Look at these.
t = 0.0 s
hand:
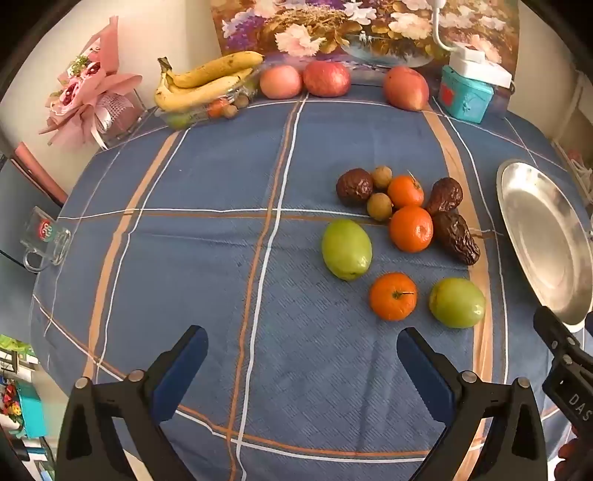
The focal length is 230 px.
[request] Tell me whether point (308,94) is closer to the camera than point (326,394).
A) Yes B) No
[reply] B)
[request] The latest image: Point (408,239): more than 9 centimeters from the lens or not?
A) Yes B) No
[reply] A)
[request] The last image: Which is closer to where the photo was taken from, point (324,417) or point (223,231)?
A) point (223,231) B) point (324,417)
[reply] B)
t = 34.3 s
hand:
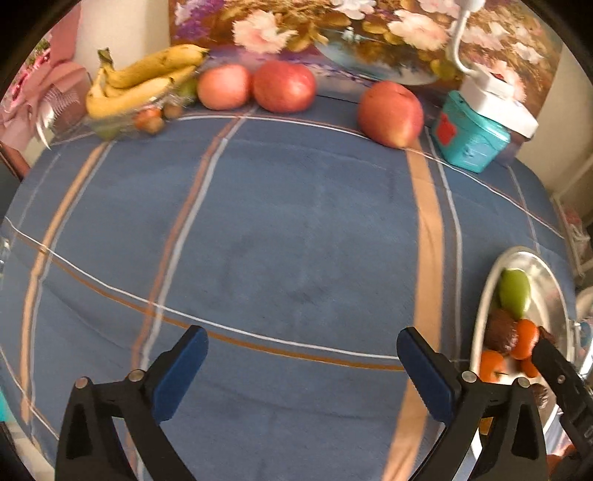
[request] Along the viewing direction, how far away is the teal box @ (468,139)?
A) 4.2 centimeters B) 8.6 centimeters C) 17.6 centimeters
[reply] C)
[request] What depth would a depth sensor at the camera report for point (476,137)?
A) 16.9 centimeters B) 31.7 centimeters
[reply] A)
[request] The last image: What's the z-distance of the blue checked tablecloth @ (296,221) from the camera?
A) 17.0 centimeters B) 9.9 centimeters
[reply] A)
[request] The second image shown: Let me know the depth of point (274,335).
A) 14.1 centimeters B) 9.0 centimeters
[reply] A)
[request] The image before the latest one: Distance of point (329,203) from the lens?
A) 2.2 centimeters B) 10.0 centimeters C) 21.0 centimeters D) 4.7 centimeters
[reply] C)
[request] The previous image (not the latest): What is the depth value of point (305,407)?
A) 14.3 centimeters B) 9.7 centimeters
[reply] A)
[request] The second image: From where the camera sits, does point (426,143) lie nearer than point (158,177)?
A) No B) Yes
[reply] A)
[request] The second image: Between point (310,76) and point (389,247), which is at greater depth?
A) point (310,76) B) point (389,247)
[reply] A)
